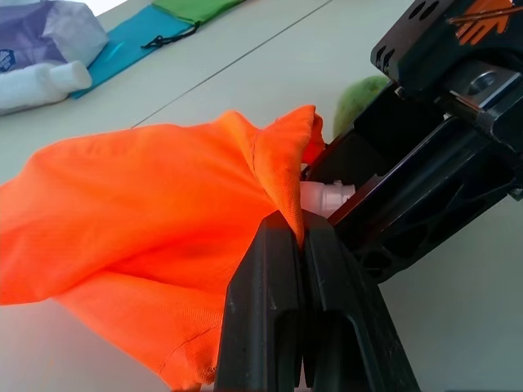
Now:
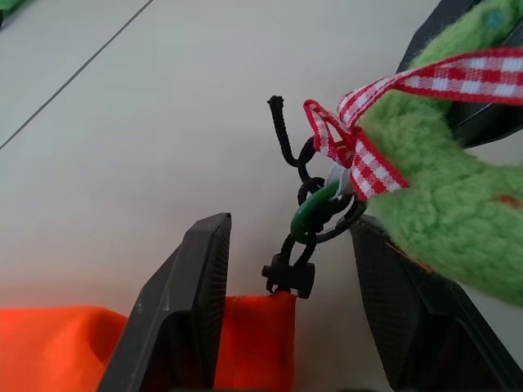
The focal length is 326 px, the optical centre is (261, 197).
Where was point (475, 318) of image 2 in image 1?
on the gripper
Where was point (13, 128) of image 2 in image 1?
[198, 82]
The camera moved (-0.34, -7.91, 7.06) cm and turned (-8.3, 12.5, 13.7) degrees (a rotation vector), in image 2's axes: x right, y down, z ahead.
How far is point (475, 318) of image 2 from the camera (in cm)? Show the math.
In image 1: it moves with the camera, so can't triangulate
Estimated depth ≈ 6.0 cm
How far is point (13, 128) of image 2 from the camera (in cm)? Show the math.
In image 1: (198, 82)
Lens distortion: small
With the camera's turn undone = (198, 82) rotated by (8.3, -12.5, -13.7) degrees = (77, 44)
Disparity in y = 44 − 128 = -84 px
Pixels from centre = 44 − 197 = -153 px
Depth = (focal length × move down − pixels from centre × move ahead) / disparity = (326 × (-7.91) − (-153) × 7.06) / (-84) = (-2578.66 − (-1080.18)) / (-84) = -1498.48 / (-84) = 17.8 cm
